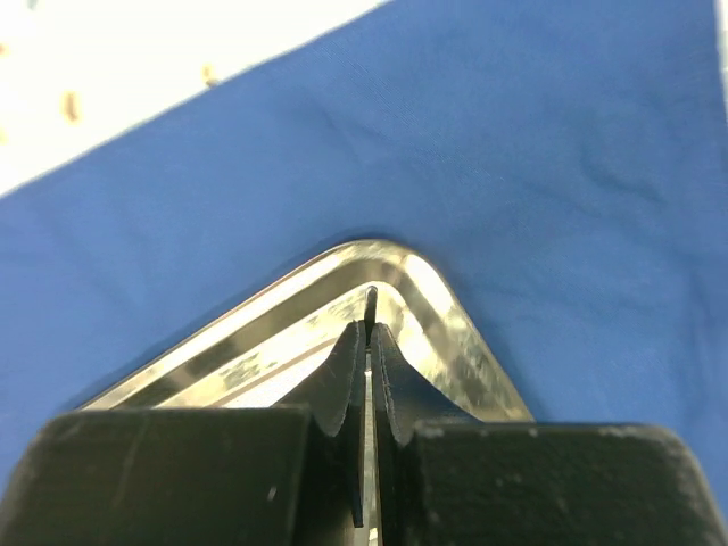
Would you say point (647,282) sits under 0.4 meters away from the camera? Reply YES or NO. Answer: YES.
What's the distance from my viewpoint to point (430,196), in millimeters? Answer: 176 millimeters.
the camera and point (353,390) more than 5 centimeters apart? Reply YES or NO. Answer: YES.
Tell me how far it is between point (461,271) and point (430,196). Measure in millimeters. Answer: 33 millimeters.
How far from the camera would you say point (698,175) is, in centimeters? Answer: 16.2 centimeters.
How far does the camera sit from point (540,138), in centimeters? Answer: 16.4 centimeters.
